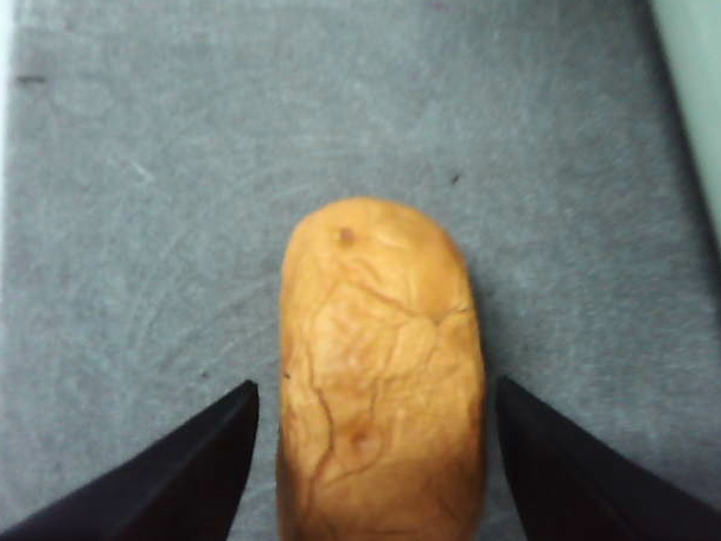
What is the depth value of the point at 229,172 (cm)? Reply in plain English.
The point at 229,172 lies at roughly 17.4 centimeters from the camera.
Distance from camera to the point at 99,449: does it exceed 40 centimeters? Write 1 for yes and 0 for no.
0
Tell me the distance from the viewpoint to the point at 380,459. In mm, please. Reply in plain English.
Along the camera's viewing axis, the point at 380,459 is 106 millimeters out.
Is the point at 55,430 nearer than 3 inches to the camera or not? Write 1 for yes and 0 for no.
0
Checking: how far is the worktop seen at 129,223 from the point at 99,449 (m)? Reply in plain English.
The real-world distance between the worktop seen at 129,223 and the point at 99,449 is approximately 0.067 meters.
